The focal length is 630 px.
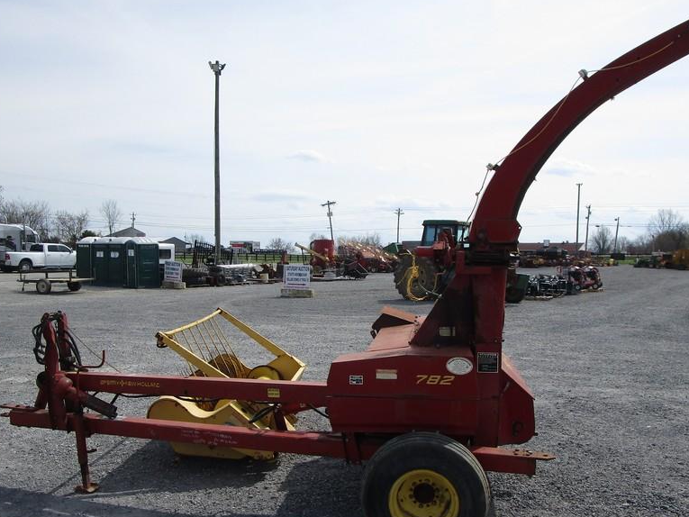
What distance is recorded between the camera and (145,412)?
23.9 feet

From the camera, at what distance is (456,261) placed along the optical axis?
4.16m

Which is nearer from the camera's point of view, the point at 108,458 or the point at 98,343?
the point at 108,458

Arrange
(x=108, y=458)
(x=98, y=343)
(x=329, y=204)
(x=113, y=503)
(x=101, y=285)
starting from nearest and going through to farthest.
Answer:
(x=113, y=503)
(x=108, y=458)
(x=98, y=343)
(x=101, y=285)
(x=329, y=204)

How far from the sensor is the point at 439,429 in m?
4.02

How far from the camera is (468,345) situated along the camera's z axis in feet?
13.6

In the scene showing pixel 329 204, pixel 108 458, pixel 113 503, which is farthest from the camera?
pixel 329 204

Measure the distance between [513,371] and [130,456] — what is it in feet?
11.7

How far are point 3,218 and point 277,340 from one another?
7970cm

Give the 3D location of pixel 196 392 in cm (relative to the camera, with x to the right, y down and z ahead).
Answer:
(-113, 102, 475)

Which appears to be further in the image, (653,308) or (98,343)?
(653,308)

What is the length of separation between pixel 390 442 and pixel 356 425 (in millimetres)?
316

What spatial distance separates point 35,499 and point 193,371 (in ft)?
8.47

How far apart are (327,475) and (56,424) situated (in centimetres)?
221

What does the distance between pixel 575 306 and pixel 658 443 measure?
1504cm

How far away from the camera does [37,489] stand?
4.95 metres

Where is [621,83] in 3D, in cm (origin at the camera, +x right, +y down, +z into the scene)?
(177, -111, 406)

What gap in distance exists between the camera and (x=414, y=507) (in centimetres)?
383

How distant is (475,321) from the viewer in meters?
4.12

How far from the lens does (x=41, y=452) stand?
580 cm

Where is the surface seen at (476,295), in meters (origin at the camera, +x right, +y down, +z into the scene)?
(0.87, 0.25, 4.12)

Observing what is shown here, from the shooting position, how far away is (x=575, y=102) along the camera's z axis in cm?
411

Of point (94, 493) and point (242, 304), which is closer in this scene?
point (94, 493)
